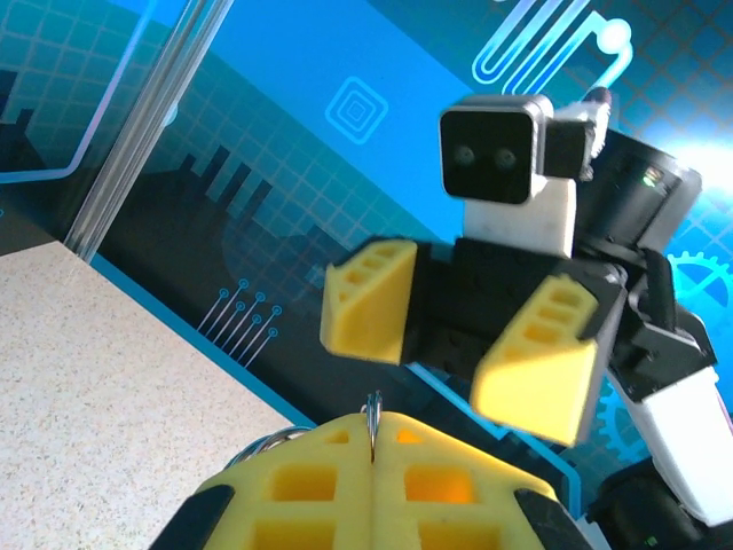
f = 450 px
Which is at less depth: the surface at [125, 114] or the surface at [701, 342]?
the surface at [701, 342]
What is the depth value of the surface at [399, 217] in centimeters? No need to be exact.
69 cm
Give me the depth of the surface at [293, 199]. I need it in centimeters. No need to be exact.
71 cm
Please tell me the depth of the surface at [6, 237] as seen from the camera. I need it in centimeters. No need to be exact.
64 cm
